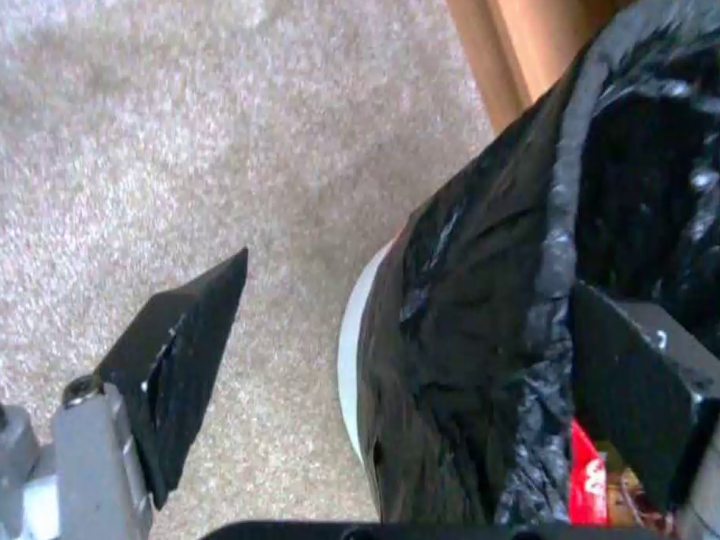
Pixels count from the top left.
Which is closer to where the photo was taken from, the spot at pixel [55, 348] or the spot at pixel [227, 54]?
the spot at pixel [55, 348]
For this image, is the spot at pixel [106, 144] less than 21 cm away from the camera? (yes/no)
no
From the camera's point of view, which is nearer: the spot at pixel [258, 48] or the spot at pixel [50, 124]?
the spot at pixel [50, 124]
